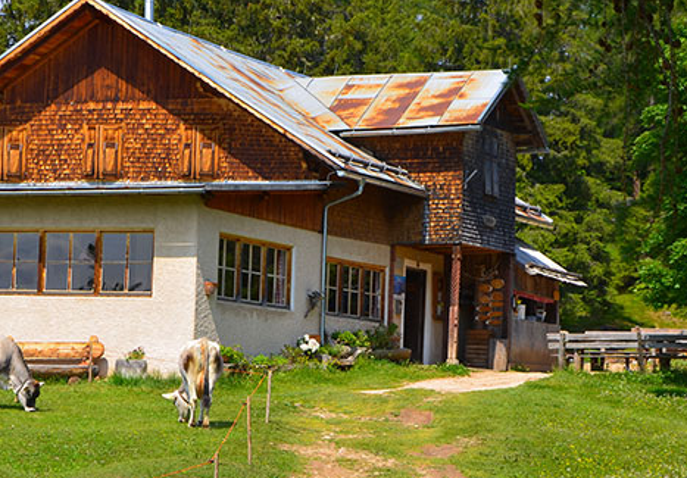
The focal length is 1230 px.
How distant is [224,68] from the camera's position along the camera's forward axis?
109 ft

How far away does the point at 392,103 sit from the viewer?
34570mm

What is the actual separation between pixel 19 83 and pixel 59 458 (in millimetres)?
15911

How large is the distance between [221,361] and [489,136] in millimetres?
15272

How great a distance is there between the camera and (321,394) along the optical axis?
1017 inches

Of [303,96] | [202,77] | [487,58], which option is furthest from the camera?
[487,58]

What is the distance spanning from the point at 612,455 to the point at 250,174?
40.1ft

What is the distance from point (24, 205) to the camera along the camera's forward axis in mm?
28209

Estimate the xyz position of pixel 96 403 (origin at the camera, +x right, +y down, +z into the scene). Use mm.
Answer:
(-4844, 3232, 23841)

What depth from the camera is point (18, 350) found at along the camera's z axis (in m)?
22.8

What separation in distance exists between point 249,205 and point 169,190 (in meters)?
2.85

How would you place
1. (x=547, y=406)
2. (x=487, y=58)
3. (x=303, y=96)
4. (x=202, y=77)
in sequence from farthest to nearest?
(x=487, y=58) → (x=303, y=96) → (x=202, y=77) → (x=547, y=406)

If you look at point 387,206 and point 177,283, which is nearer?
point 177,283

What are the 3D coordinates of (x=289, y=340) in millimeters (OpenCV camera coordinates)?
(-1322, 2465, 29831)

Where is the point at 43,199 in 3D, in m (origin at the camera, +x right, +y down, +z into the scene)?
(-6.93, -0.92, 28.12)

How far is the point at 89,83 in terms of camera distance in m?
30.6

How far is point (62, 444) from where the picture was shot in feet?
60.0

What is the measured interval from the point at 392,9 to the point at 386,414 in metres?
35.7

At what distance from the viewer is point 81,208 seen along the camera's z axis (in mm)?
27952

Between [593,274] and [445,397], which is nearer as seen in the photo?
[445,397]

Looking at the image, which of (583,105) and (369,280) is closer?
(369,280)

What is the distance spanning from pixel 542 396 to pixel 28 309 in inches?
459

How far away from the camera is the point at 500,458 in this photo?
20247mm
